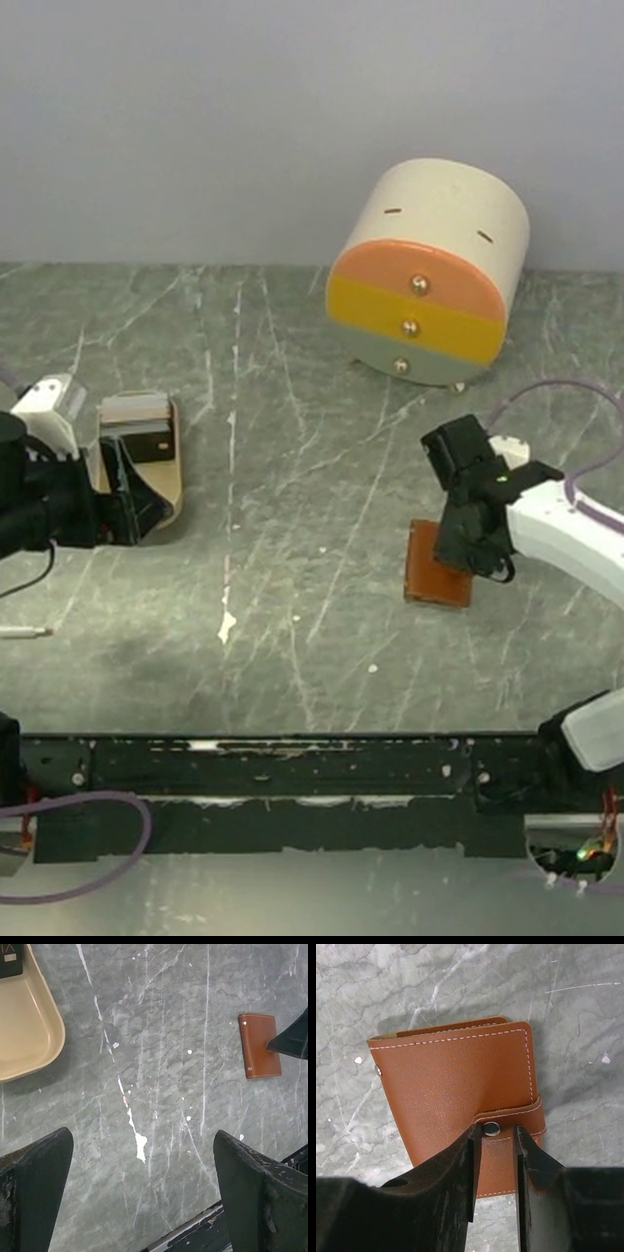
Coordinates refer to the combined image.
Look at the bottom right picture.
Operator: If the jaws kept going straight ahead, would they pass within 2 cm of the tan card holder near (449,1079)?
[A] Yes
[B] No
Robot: [B] No
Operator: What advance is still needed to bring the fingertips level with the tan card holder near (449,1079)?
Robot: 1.5 cm
